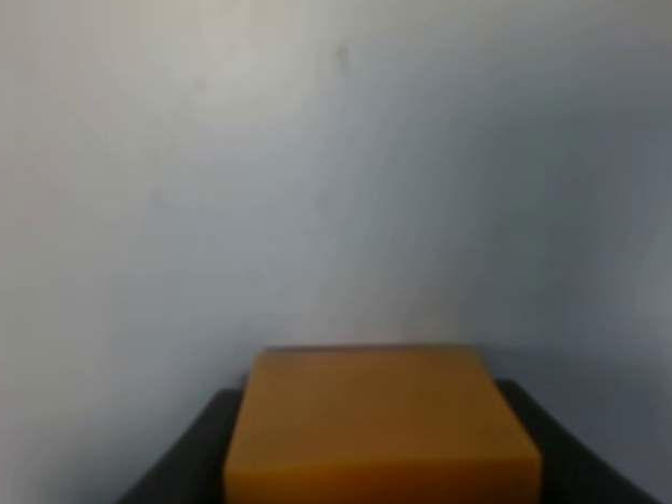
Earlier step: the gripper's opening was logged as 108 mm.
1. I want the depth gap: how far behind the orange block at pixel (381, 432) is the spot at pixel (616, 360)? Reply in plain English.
by 2.8 cm
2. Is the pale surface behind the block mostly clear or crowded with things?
Mostly clear
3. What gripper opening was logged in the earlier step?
108 mm
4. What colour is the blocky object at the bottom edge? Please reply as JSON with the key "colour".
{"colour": "orange"}
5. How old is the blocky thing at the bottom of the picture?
I can't tell its age from a photo.
